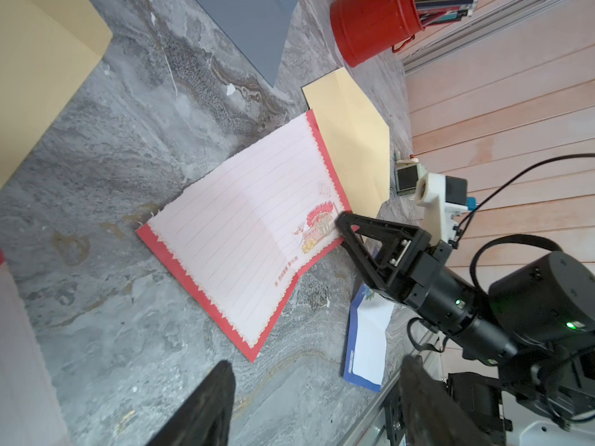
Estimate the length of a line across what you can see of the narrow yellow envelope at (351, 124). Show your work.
True span ~ 21.4 cm
Edges: (330, 72), (383, 201)
Span in the image = sqrt((383 - 330)**2 + (201 - 72)**2) = 139 px
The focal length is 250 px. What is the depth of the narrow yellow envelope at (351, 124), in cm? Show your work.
Depth = focal length * true span / span in the image = 250 * 21.4 / 139 = 38.5 cm
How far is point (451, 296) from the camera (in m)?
0.238
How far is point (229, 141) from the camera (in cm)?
20.4
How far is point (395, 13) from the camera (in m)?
0.335
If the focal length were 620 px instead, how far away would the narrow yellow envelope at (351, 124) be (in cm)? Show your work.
Depth = focal length * true span / span in the image = 620 * 21.4 / 139 = 95.5 cm
